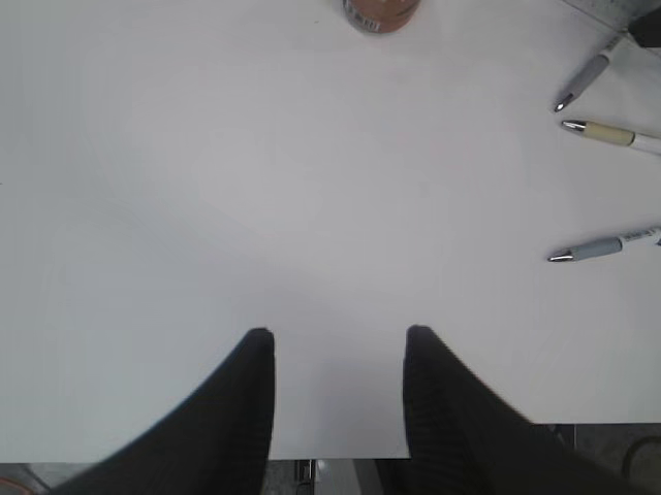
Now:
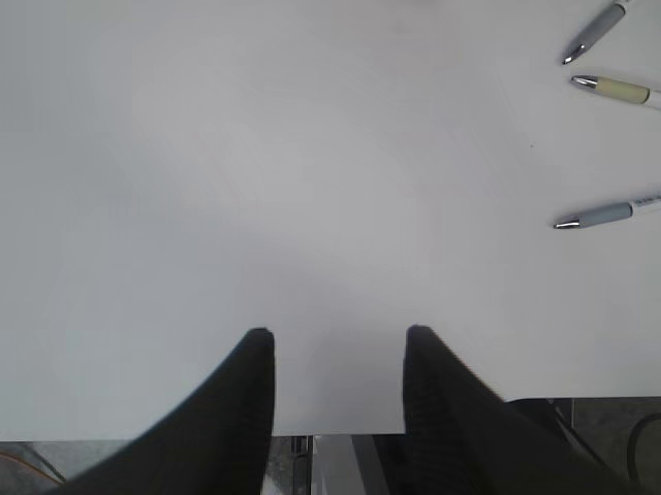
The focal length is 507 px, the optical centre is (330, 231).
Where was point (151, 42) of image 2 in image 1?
[174, 88]
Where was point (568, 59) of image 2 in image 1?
[560, 106]
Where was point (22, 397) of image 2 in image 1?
[42, 417]
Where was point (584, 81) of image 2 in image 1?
[572, 125]
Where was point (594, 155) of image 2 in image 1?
[583, 193]
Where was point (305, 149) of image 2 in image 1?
[313, 185]
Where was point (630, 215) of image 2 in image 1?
[620, 249]
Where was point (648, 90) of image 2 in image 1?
[633, 133]
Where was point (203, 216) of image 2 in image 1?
[218, 246]
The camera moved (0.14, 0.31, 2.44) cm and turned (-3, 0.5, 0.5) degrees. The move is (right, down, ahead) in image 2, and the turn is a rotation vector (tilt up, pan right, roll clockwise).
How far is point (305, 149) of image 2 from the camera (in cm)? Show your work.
Same point in image 1: (313, 185)
Lens distortion: small
Without the rotation = (313, 185) rotated by (3, -0.5, -0.5) degrees = (308, 158)
Parallax in y = 158 − 149 = 9 px, too small to triangulate
Depth by eye ≈ 35.5 cm
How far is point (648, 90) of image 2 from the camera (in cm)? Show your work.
Same point in image 1: (633, 133)
Lens distortion: small
Without the rotation = (633, 133) rotated by (3, -0.5, -0.5) degrees = (630, 103)
Parallax in x = 630 − 648 = -18 px
Pixels from centre = 630 − 330 = 300 px
Depth = (focal length × move right − pixels from centre × move ahead) ÷ parallax = (507 × 0.14 − 300 × 2.44) ÷ (-18) = (70.98 − 732) ÷ (-18) = -661.02 ÷ (-18) = 36.7 cm
